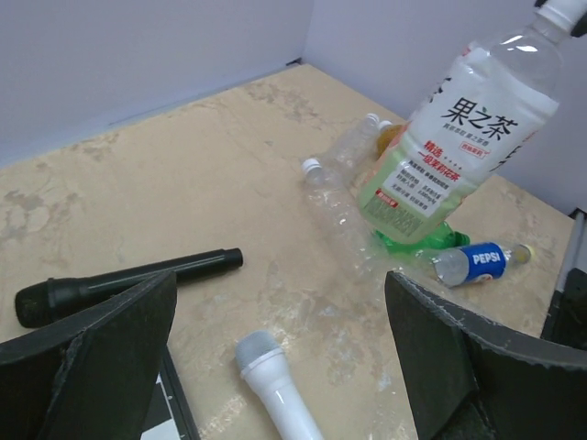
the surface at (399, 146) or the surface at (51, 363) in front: The surface at (51, 363)
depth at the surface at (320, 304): 452 millimetres
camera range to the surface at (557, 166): 704 millimetres
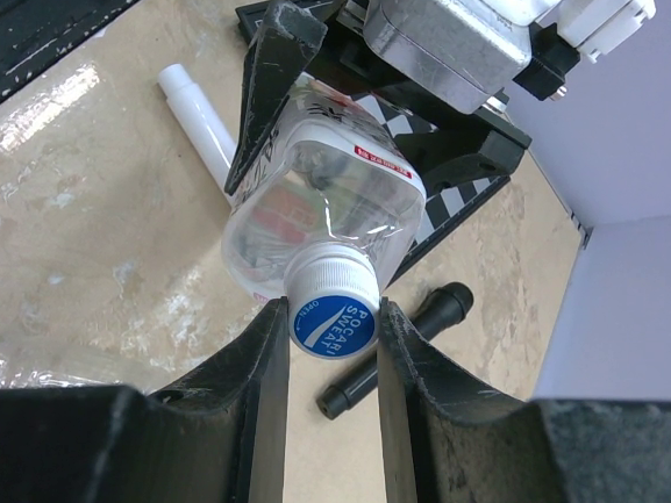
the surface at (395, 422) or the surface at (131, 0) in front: The surface at (395, 422)
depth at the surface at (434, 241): 555 millimetres
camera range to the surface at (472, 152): 193 millimetres
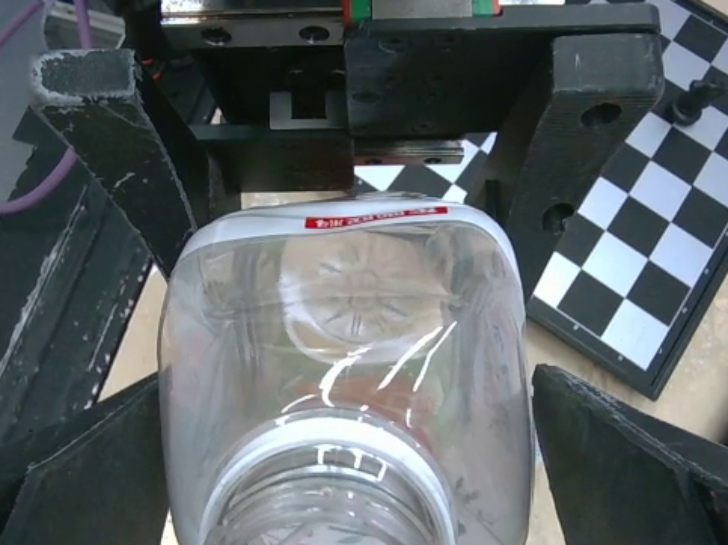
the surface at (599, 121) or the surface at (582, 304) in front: The surface at (599, 121)
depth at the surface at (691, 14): 487 millimetres
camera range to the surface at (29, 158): 427 millimetres
